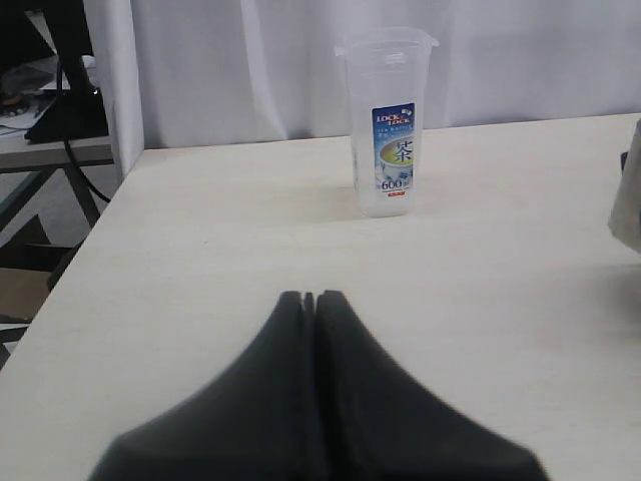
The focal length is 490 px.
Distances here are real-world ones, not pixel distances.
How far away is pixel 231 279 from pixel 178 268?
5.7 centimetres

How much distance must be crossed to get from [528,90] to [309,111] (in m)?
0.290

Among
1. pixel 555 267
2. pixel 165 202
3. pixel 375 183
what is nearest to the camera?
pixel 555 267

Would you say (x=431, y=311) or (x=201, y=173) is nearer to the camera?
(x=431, y=311)

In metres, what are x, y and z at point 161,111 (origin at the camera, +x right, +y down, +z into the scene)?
(-0.208, -0.141, 0.659)

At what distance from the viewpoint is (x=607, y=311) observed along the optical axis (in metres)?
0.371

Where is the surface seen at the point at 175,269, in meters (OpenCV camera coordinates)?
(-0.131, 0.047, 0.456)

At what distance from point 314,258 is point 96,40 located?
379 mm

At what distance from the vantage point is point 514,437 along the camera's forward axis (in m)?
0.293

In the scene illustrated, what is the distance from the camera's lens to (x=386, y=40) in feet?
1.521

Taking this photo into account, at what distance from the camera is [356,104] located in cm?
44.4

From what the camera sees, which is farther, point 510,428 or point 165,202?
point 165,202

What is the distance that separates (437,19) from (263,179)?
287 mm

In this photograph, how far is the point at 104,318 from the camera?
40.7cm

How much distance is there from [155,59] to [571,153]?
0.515 metres

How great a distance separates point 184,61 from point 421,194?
0.336 metres

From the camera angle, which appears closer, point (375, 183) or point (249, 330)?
point (249, 330)

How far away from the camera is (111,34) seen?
0.569 metres

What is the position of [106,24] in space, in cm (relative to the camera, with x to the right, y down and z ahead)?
(-24.0, -21.9, 56.5)

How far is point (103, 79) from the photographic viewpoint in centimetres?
61.2

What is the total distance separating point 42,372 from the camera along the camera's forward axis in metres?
0.363

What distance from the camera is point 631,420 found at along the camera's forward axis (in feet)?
0.968

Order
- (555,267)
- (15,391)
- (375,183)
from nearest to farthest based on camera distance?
(15,391)
(555,267)
(375,183)
